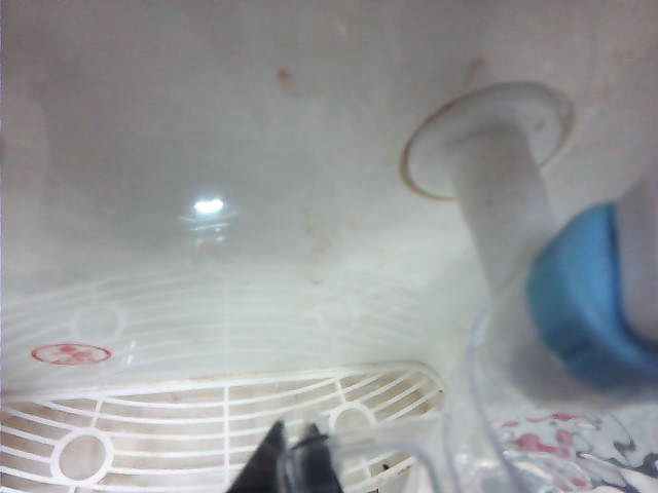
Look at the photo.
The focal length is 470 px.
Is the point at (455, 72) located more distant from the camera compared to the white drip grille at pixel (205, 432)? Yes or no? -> no
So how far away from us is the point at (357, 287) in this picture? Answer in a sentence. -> From the viewpoint of this photo, the point at (357, 287) is 6.0 inches away.
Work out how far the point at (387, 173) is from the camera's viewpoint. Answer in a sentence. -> The point at (387, 173) sits 3.9 inches from the camera.
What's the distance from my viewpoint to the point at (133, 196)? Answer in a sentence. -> The estimated depth of the point at (133, 196) from the camera is 3.8 inches.
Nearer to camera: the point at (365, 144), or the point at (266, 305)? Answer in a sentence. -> Out of the point at (365, 144) and the point at (266, 305), closest to the camera is the point at (365, 144).
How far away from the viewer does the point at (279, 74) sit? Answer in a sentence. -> In camera coordinates, the point at (279, 74) has a depth of 2.9 inches.
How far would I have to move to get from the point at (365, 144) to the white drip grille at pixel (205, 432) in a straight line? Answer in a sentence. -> The direct distance between the point at (365, 144) and the white drip grille at pixel (205, 432) works out to 7.0 inches.
